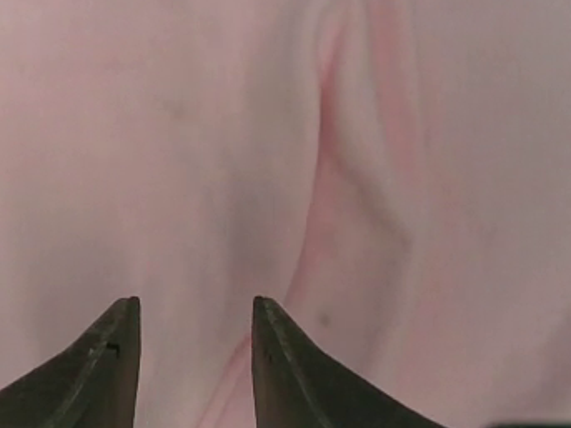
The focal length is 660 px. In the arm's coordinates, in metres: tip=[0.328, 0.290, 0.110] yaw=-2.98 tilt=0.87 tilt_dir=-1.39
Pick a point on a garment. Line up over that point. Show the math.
Garment: pixel (9, 79)
Where the gripper would land: (202, 279)
Error right in the image ≈ -0.072 m
Error up in the image ≈ 0.074 m
Image right, in the arm's axes = (cos(yaw), sin(yaw)) = (cos(-2.98), sin(-2.98)) = (-0.987, -0.161)
Image up, in the arm's axes = (-sin(yaw), cos(yaw)) = (0.161, -0.987)
Move = error right × image right + error up × image up = -0.072 × (-0.987, -0.161) + 0.074 × (0.161, -0.987) = (0.083, -0.061) m
Target = tip + move = (0.328, 0.290) + (0.083, -0.061) = (0.411, 0.229) m
Length of the move = √(0.083² + (-0.061)²) = 0.103 m
Already lined up (within 0.02 m)? 0.103 ≥ 0.02, so no
